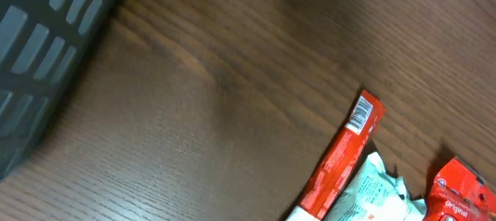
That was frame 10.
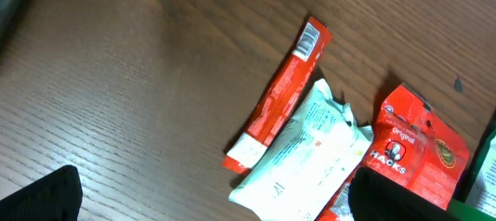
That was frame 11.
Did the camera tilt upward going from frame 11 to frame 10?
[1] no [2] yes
[2] yes
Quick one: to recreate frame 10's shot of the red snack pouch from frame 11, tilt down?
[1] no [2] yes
[1] no
